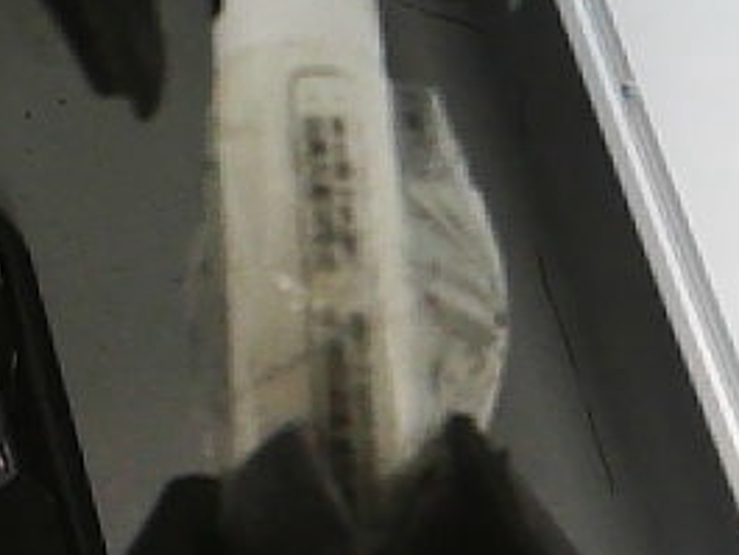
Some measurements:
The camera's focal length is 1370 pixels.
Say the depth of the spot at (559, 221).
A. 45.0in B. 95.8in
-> A. 45.0in
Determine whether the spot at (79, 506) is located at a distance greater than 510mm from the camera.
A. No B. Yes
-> B. Yes
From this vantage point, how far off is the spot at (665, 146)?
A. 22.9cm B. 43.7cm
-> B. 43.7cm
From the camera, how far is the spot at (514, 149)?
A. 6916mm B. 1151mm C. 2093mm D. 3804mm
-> B. 1151mm
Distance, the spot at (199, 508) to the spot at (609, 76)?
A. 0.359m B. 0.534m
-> A. 0.359m
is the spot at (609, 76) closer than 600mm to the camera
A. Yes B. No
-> A. Yes
